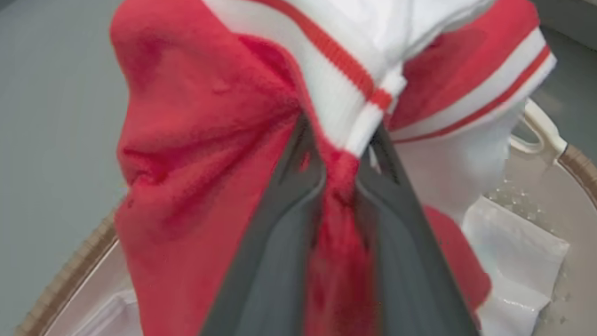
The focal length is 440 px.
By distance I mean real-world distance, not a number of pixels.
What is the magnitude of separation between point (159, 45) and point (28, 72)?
430 millimetres

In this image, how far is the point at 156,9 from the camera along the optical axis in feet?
0.329

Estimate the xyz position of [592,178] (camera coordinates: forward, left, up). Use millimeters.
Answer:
(215, -151, -6)

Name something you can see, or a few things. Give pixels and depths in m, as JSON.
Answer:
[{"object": "white liner sheet", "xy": [521, 252], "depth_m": 0.275}]

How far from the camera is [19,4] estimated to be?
487mm

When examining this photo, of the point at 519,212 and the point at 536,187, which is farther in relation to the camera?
the point at 519,212

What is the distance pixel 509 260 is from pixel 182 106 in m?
0.247

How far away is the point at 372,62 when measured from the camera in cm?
7.9

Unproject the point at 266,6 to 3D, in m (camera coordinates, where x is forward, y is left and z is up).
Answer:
(0.088, 0.007, 0.034)

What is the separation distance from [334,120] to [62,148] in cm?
40.2

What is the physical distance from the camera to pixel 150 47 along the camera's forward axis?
0.105 meters

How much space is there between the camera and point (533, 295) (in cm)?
26.6

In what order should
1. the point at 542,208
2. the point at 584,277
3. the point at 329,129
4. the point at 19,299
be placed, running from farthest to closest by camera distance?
the point at 19,299, the point at 542,208, the point at 584,277, the point at 329,129

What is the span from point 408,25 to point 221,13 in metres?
0.042

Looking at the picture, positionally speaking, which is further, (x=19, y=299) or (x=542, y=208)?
(x=19, y=299)

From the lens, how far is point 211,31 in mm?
94

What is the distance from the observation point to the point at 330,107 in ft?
0.274

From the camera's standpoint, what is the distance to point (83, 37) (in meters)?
0.461
